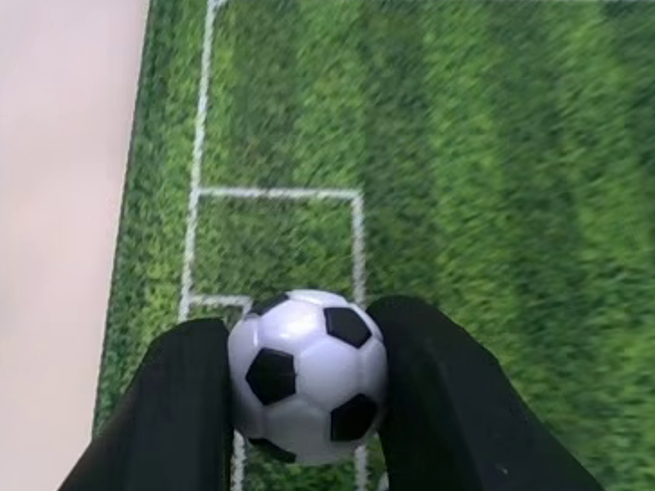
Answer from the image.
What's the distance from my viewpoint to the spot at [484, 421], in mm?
The distance between the lens and the spot at [484, 421] is 69mm.
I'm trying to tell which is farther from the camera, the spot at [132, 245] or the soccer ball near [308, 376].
Between the spot at [132, 245] and the soccer ball near [308, 376], the object deeper in the scene is the spot at [132, 245].
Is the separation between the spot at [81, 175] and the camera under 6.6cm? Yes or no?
No
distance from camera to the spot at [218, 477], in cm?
From where the picture was taken, the spot at [218, 477] is about 6.7cm away.
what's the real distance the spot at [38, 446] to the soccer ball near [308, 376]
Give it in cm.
Measured point to point, the spot at [38, 446] and the soccer ball near [308, 376] are 6.2cm apart.
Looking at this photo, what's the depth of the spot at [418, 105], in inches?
From the lens, the spot at [418, 105] is about 5.8in away.
